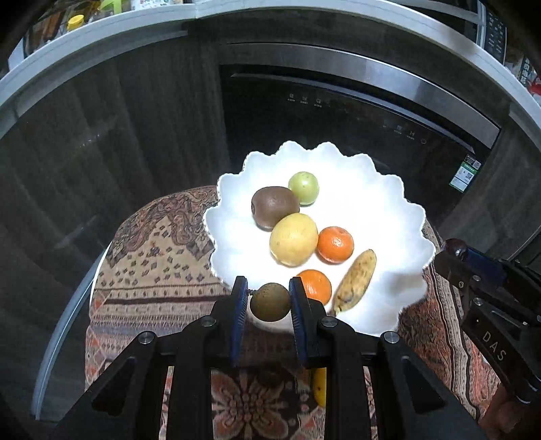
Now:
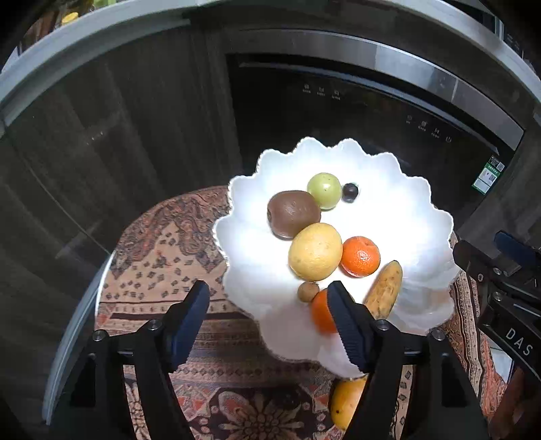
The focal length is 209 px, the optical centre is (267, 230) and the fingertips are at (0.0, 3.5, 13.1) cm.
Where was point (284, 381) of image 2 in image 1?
[268, 359]
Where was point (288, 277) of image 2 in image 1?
[269, 263]
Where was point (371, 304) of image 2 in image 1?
[345, 285]
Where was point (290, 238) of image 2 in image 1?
[271, 228]
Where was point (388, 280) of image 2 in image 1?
[361, 264]
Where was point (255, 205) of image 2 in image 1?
[241, 199]
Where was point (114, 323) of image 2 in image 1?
[107, 308]
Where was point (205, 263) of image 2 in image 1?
[195, 252]
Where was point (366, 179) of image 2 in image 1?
[343, 177]
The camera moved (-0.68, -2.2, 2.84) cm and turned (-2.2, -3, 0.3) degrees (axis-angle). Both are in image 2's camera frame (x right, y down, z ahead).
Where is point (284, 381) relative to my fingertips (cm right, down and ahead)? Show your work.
In image 1: (268, 359)
Lens distortion: too large to triangulate
Depth by eye ≈ 17.5 cm
Right of the camera ≈ 1.8 cm
Down from the camera ≈ 15.7 cm
From the fingertips = (right, down, depth) - fingertips = (1.8, 15.7, 17.5) - (0.0, 3.5, 13.1) = (1.8, 12.2, 4.4) cm
Between the fingers? no
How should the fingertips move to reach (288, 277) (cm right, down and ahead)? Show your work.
In image 1: (269, 263)
Lens distortion: small
Without the rotation = (269, 263) rotated by (2.2, 3, -0.3) degrees = (280, 255)
Parallax in y = 255 - 277 = -22 px
Pixels from centre = 255 - 230 = 25 px
Depth = (focal length × move down - pixels from centre × move ahead) / parallax = (209 × (-2.2) - 25 × 2.84) / (-22) = (-459.8 - 71) / (-22) = -530.8 / (-22) = 24.1 cm
Right of the camera ≈ 2.4 cm
Down from the camera ≈ 5.6 cm
From the fingertips = (right, down, depth) - fingertips = (2.4, 5.6, 24.1) - (0.0, 3.5, 13.1) = (2.4, 2.1, 11.0) cm
Between the fingers? no
